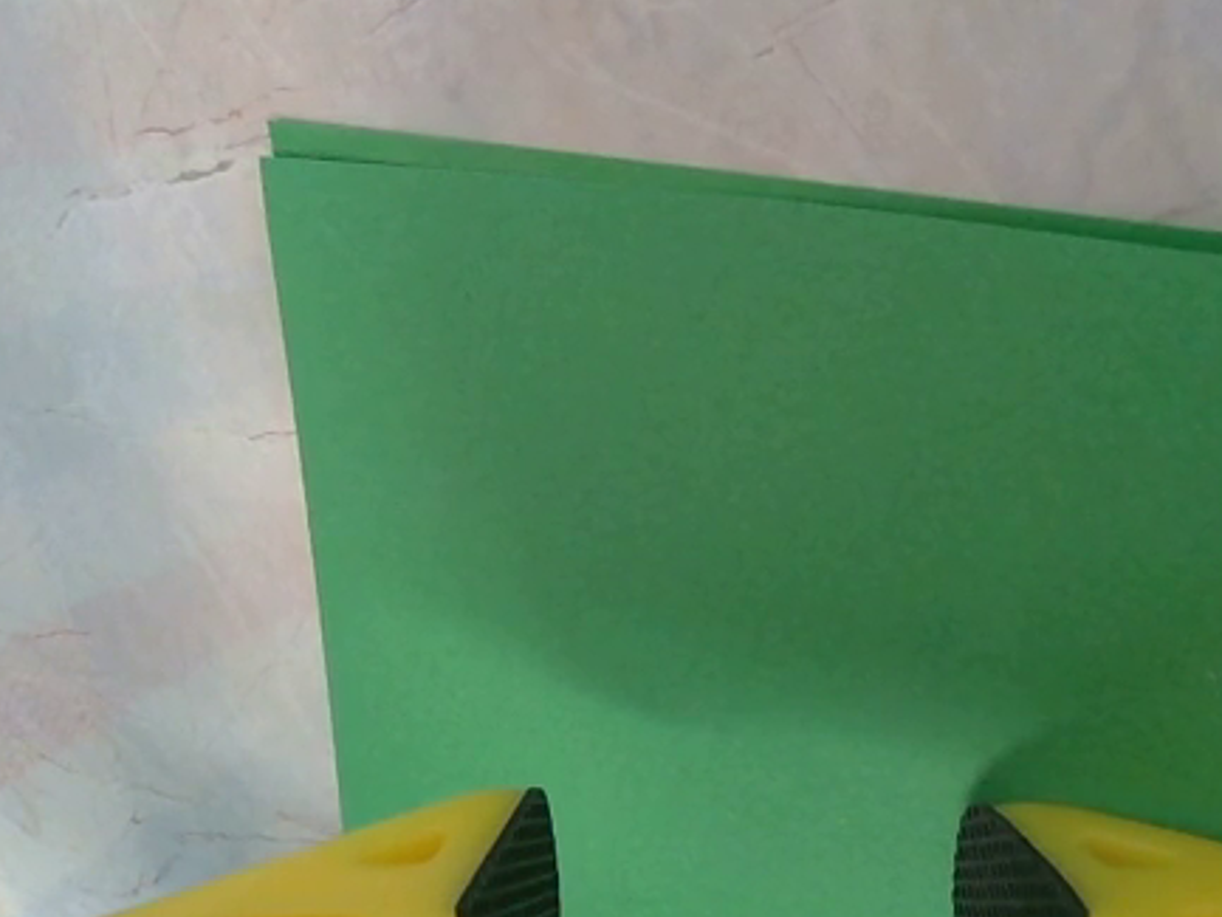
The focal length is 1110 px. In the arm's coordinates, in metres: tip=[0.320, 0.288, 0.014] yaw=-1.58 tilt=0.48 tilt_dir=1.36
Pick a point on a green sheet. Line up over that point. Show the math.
Green sheet: pixel (771, 520)
Going straight down, the gripper lands at: (802, 801)
Error right in the picture ≈ -0.002 m
Error up in the picture ≈ 0.028 m
Picture right, in the arm's axes = (cos(yaw), sin(yaw)) = (cos(-1.58), sin(-1.58)) = (-0.009, -1.000)
Picture up, in the arm's axes = (-sin(yaw), cos(yaw)) = (1.000, -0.009)
Move = error right * picture right + error up * picture up = -0.002 * (-0.009, -1.000) + 0.028 * (1.000, -0.009) = (0.028, 0.002) m
Target = tip + move = (0.320, 0.288) + (0.028, 0.002) = (0.348, 0.290) m
Distance to move = sqrt(0.028^2 + 0.002^2) = 0.028 m
Lined up before the move (within 0.02 m)? 0.028 >= 0.02, so no
